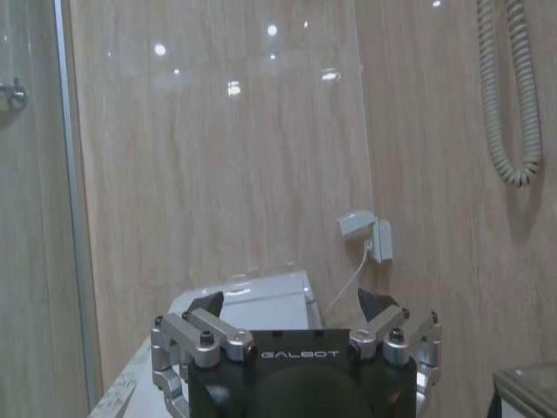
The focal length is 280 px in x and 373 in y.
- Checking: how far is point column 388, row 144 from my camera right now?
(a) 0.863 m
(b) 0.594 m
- a
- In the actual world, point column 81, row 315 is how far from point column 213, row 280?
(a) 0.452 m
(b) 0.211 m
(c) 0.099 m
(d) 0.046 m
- a
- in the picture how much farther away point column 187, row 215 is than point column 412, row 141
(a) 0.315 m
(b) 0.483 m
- a
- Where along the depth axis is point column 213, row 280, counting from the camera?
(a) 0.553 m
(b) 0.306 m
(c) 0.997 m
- c
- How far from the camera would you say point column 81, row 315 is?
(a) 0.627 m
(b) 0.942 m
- b
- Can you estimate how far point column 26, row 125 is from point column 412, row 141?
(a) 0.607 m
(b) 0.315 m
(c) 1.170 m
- c
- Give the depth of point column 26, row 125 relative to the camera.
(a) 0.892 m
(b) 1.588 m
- a
